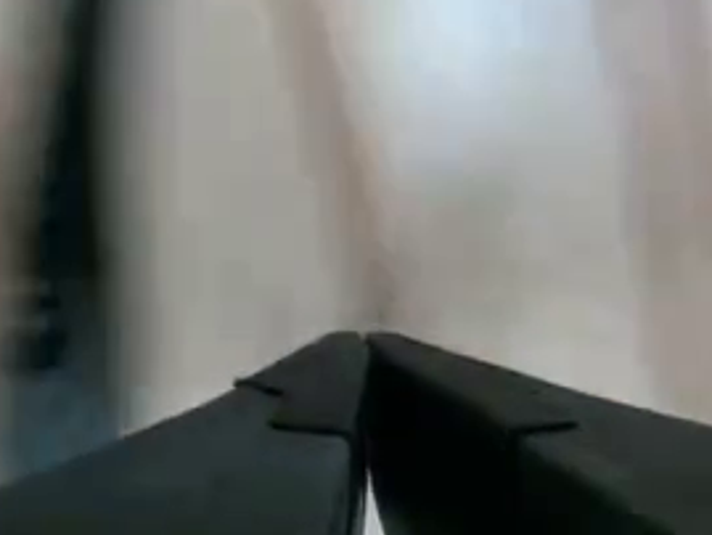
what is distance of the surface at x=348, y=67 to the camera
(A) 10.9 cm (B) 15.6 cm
A

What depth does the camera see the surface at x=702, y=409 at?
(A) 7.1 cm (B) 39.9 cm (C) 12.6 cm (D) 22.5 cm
C

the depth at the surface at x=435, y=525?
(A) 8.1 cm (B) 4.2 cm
A

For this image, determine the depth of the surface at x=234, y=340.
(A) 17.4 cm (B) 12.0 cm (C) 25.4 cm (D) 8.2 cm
B

